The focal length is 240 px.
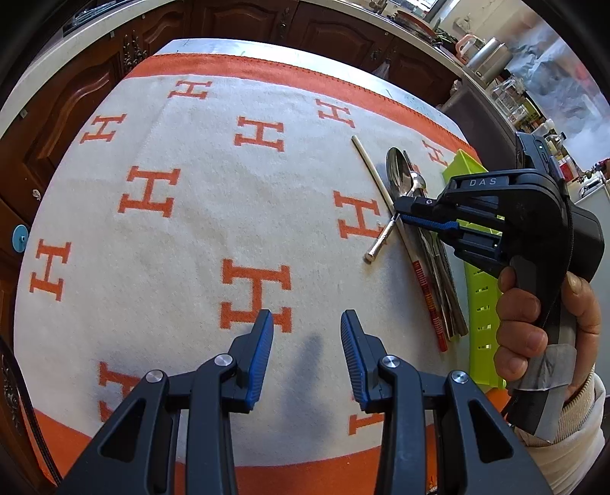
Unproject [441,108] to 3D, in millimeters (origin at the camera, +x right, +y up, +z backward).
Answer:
(625, 679, -761)

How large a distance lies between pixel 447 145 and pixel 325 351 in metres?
0.41

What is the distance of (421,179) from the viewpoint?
0.24m

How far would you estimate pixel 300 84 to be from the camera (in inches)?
9.85

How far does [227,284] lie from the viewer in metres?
0.14

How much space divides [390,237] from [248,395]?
0.18 m

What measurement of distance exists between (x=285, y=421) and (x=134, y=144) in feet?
0.83

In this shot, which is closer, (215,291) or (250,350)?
(250,350)

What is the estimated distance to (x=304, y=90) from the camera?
0.807 ft

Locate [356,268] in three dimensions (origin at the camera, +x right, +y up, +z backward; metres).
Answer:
(0.041, -0.008, -0.179)

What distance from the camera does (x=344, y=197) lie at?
0.653ft

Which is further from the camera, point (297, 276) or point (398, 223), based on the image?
point (398, 223)

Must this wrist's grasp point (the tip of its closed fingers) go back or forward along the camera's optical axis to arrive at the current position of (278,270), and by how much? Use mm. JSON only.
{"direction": "forward", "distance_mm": 28}

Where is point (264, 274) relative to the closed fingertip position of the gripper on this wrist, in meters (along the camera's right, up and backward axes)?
(-0.026, 0.024, -0.024)

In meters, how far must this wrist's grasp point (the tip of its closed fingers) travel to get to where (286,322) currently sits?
0.02

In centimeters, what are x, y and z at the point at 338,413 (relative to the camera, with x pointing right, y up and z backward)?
(2.5, -10.8, -13.6)

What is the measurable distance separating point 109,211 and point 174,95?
0.15m

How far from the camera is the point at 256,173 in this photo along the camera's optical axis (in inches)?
7.07

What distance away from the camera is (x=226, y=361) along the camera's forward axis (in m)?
0.08

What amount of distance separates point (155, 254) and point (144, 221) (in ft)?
0.09

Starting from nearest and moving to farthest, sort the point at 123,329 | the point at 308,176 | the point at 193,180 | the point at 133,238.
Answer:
the point at 123,329 < the point at 133,238 < the point at 193,180 < the point at 308,176

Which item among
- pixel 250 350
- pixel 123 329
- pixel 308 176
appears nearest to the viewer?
pixel 250 350

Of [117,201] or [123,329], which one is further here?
[117,201]

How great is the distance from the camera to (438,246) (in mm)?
213

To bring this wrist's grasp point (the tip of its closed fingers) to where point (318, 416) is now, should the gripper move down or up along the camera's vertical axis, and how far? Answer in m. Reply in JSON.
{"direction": "down", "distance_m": 0.072}

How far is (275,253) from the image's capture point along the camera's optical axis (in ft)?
0.53

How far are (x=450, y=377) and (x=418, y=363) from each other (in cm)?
12.4
